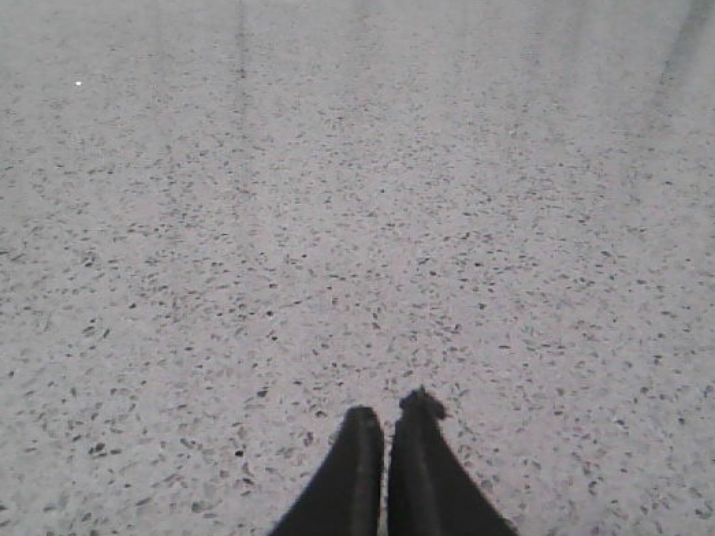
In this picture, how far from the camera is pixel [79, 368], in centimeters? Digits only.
19

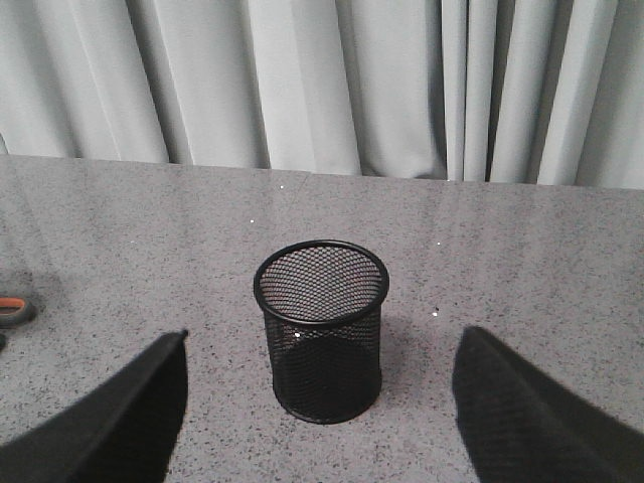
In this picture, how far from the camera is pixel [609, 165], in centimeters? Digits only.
64

